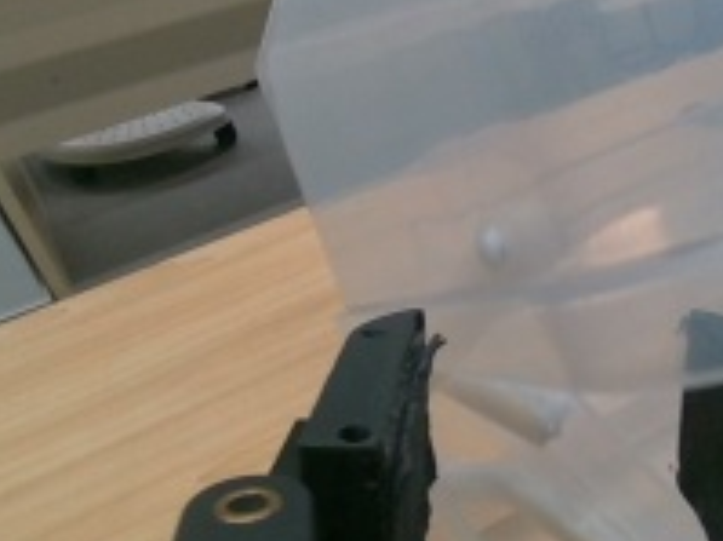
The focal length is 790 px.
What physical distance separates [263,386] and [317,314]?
0.055 m

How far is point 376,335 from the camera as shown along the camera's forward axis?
104 millimetres

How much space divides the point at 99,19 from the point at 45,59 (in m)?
0.104

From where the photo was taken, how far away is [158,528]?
0.330 metres

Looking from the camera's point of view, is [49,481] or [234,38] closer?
[49,481]

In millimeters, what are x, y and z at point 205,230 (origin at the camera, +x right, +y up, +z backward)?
(-314, 78, -1705)

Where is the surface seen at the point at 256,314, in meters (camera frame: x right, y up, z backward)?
(-0.055, -0.024, -0.435)

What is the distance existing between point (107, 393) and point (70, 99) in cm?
107.4

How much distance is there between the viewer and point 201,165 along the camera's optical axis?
1.951m

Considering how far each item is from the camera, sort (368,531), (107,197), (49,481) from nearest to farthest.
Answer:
(368,531), (49,481), (107,197)

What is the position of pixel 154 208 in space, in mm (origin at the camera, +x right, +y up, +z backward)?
(-442, 130, -1820)

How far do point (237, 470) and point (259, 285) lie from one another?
0.440 ft

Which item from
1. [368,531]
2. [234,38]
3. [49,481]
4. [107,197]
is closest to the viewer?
[368,531]

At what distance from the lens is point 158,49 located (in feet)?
4.561

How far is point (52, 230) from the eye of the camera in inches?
71.66

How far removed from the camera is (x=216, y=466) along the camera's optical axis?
1.152ft

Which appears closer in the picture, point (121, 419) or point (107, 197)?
point (121, 419)

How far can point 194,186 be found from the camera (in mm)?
1869

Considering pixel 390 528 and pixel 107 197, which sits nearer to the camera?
pixel 390 528

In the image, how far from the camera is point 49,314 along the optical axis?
47.3cm

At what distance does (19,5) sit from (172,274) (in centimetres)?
97.4

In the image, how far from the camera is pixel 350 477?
75 millimetres
